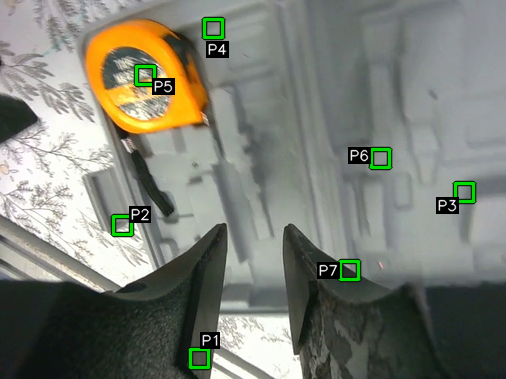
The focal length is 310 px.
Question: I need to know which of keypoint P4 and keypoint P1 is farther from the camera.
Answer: Keypoint P4 is more distant.

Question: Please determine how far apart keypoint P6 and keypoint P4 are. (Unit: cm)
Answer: About 12 centimeters apart.

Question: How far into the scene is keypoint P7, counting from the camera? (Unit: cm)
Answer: I'd say 9 centimeters.

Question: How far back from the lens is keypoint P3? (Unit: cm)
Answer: About 17 centimeters from the camera.

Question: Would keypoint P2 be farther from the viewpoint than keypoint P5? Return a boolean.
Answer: true

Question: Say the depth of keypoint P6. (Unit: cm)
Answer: I'd estimate 17 centimeters.

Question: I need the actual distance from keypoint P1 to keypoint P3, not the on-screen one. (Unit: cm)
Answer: That's roughly 16 centimeters.

